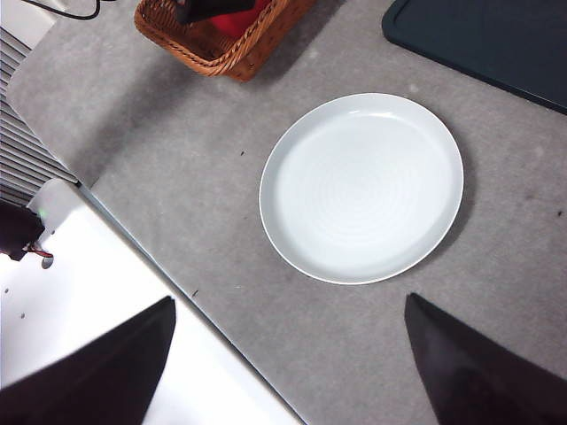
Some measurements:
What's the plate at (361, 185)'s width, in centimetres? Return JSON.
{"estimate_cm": 18.4}
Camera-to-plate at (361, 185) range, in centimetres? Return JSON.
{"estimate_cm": 37.4}
